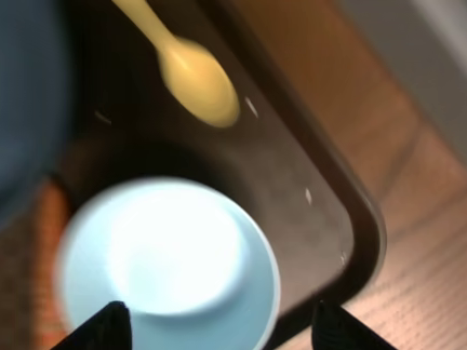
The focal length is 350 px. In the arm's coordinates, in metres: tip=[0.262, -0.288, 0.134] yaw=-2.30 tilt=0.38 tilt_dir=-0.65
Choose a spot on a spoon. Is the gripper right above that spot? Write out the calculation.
Spoon: pixel (195, 76)
Spot straight below the gripper: (222, 232)
Offset right in the picture ≈ -0.018 m
Offset up in the picture ≈ 0.095 m
Picture right, in the arm's axes = (cos(yaw), sin(yaw)) = (cos(-2.30), sin(-2.30)) = (-0.666, -0.746)
Picture up, in the arm's axes = (-sin(yaw), cos(yaw)) = (0.746, -0.666)
Move = offset right * picture right + offset up * picture up = -0.018 * (-0.666, -0.746) + 0.095 * (0.746, -0.666) = (0.083, -0.050) m
Goal = tip + move = (0.262, -0.288) + (0.083, -0.050) = (0.345, -0.338) m
Length of the move = sqrt(0.083^2 + (-0.050)^2) = 0.097 m
Lined up (within 0.02 m)? 0.097 >= 0.02, so no
